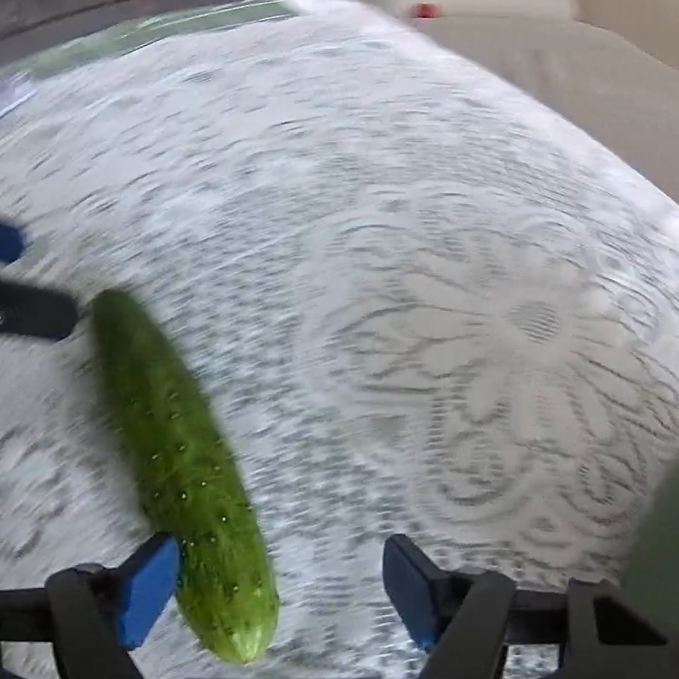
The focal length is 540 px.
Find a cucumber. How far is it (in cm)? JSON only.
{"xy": [192, 495], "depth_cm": 15.7}
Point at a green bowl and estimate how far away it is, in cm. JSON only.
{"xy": [663, 579], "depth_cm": 14.5}
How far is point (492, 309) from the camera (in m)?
0.270
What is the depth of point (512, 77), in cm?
48.0
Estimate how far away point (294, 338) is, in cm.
25.2
